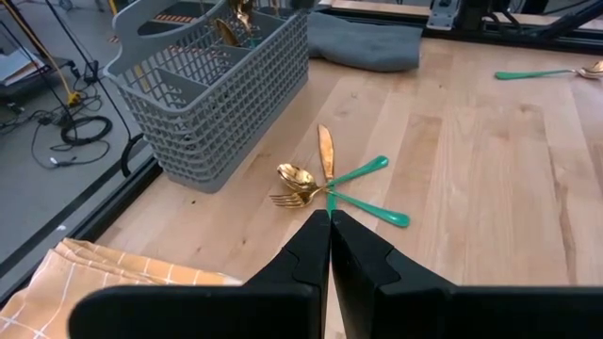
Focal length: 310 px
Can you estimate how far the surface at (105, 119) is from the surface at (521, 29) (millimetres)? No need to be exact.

2248

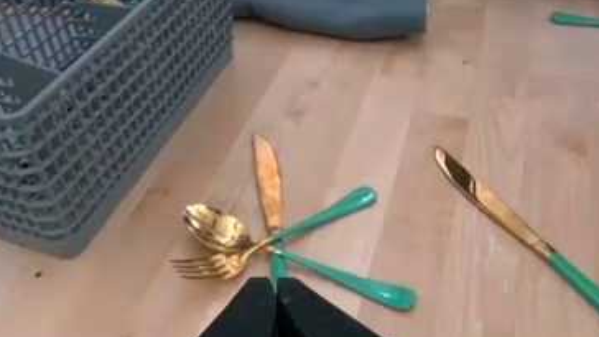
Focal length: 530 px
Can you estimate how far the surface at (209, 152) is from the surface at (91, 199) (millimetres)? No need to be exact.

120

